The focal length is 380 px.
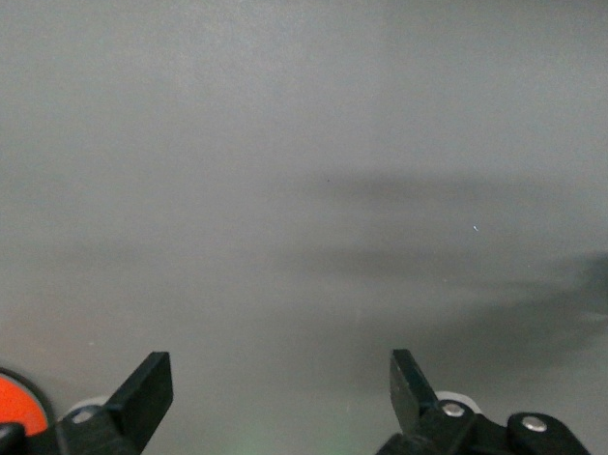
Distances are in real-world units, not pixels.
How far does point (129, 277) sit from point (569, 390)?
646 millimetres

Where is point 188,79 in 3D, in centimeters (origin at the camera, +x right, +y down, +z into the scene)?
(-12.8, -16.3, 41.3)

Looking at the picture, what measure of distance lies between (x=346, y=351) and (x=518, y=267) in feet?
0.832

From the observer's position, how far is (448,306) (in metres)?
0.497

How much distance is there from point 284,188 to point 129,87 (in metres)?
0.206

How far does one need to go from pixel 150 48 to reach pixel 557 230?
520 millimetres

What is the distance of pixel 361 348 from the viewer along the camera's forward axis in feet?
1.718

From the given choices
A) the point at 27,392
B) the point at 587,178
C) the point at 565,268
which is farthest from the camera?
the point at 27,392

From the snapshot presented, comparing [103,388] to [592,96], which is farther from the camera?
[103,388]

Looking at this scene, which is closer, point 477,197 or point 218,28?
point 218,28

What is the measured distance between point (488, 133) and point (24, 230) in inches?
22.85

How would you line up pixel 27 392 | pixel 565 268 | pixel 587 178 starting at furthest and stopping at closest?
pixel 27 392 > pixel 565 268 > pixel 587 178

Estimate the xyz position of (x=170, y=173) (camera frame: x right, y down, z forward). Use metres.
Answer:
(-0.159, -0.065, 0.448)

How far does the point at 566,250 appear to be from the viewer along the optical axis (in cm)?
46.6

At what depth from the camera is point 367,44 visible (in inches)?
15.59

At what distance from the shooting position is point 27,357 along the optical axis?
1.789ft

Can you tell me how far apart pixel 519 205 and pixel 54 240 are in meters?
0.585

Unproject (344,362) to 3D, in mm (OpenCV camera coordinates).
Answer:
(58, 194, 533)

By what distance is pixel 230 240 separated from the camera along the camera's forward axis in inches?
18.68

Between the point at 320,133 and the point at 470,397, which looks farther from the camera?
the point at 470,397

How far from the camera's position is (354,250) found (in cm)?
47.4

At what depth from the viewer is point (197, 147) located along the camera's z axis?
17.20 inches

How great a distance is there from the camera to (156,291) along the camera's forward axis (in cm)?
50.2
